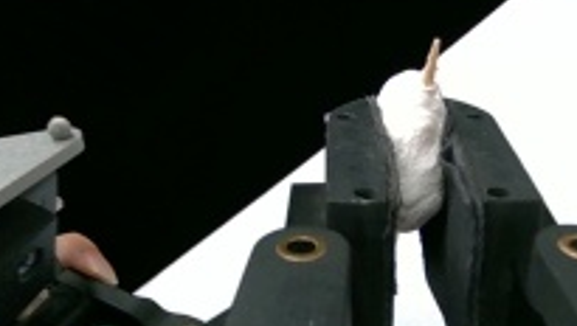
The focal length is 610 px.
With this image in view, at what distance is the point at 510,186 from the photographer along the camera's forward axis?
7.8cm

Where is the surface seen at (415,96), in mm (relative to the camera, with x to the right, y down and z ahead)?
(22, -12, 104)

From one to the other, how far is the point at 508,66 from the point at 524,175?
1.259ft

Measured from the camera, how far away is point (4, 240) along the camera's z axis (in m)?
0.164

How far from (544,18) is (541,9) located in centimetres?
1.7

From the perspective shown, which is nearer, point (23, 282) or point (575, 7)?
point (23, 282)

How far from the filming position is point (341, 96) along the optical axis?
48.10 inches

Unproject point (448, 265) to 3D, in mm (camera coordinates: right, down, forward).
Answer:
(24, 15, 90)

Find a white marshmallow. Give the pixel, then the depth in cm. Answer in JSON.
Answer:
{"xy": [412, 147], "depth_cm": 9.7}

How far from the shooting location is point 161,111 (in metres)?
1.144

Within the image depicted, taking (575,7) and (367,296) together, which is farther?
(575,7)

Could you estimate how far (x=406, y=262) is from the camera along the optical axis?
1.041 feet

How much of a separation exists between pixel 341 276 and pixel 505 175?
30 mm

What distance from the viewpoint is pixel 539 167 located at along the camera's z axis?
1.031 ft

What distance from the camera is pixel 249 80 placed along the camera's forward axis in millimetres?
1166

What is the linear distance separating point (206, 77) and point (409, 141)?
1074 mm

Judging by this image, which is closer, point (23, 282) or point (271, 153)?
point (23, 282)

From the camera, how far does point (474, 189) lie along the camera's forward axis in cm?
8.0
